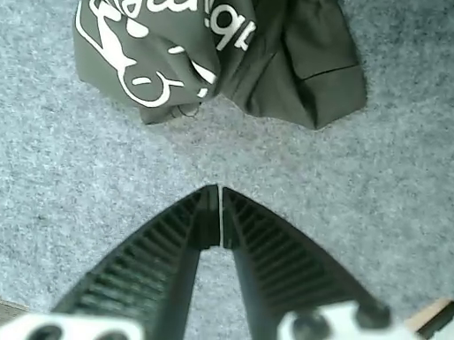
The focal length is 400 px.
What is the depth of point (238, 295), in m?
0.27
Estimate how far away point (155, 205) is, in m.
0.27
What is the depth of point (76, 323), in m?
0.07
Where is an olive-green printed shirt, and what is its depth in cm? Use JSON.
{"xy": [197, 13], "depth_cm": 14.8}
